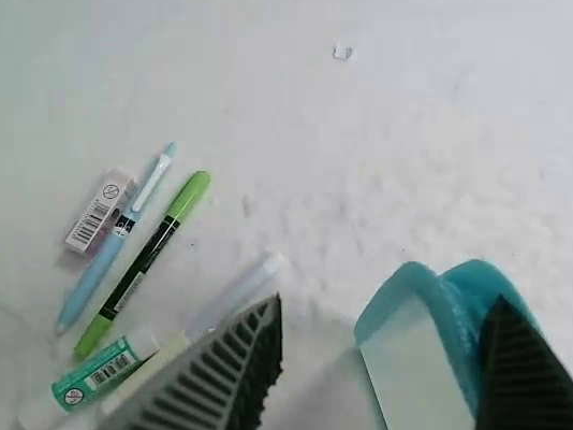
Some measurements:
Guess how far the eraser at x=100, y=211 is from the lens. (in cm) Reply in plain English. The eraser at x=100, y=211 has a depth from the camera of 31.6 cm.
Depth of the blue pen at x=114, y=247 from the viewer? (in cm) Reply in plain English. The blue pen at x=114, y=247 has a depth from the camera of 31.5 cm.
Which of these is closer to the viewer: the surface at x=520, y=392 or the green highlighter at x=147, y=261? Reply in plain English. Of the surface at x=520, y=392 and the green highlighter at x=147, y=261, the one in front from the camera's view is the surface at x=520, y=392.
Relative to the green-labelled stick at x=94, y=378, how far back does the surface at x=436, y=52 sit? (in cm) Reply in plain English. Relative to the camera, the surface at x=436, y=52 is deeper than the green-labelled stick at x=94, y=378 by 8.7 cm.
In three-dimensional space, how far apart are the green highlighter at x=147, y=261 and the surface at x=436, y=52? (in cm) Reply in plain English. The direct distance between the green highlighter at x=147, y=261 and the surface at x=436, y=52 works out to 25.9 cm.
